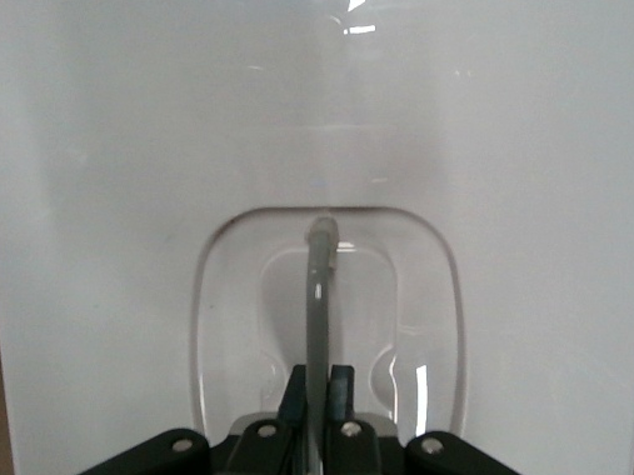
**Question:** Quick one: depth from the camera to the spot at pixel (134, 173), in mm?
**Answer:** 164 mm

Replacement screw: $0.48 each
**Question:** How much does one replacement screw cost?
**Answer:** One replacement screw costs $0.48.

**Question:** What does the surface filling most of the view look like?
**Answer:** It is a smooth, pale, slightly shiny surface.

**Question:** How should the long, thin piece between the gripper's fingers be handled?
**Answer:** Grip it firmly but gently along its narrow sides so that it doesn't slip or twist.

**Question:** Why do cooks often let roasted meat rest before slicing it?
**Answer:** Resting helps the meat hold on to its juices when it is cut.

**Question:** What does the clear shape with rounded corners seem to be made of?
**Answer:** It seems to be made of clear plastic.

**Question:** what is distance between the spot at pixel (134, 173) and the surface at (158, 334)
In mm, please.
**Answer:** 56 mm

